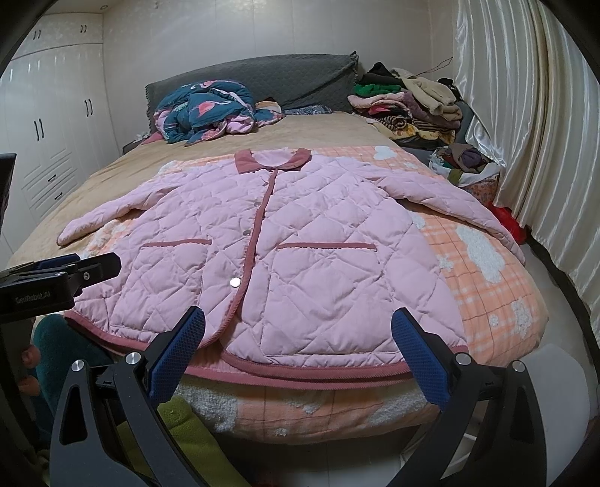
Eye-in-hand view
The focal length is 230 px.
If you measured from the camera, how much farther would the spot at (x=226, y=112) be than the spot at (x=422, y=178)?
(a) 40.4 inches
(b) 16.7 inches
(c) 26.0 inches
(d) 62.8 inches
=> c
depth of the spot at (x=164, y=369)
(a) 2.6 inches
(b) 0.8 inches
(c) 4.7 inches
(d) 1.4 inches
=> a
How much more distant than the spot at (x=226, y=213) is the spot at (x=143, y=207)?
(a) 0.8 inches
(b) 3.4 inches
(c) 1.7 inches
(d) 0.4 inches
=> b
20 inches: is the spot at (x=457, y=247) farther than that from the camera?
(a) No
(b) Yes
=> a
